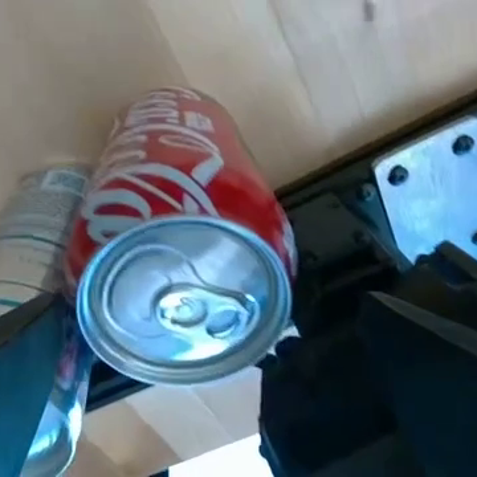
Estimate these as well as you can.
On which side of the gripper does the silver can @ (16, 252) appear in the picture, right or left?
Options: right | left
left

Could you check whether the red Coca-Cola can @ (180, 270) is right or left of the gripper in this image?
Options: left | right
left

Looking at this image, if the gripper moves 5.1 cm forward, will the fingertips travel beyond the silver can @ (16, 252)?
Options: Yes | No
Yes

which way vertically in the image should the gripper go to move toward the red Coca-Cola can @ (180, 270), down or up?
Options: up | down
up

